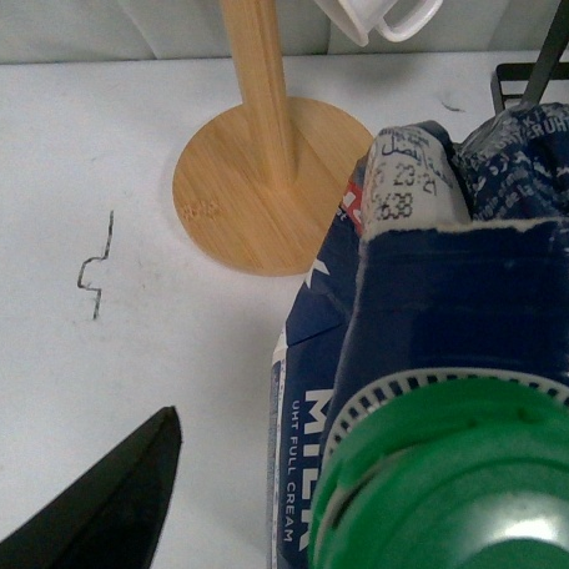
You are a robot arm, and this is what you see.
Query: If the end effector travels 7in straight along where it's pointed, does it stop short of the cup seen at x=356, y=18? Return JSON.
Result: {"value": false}
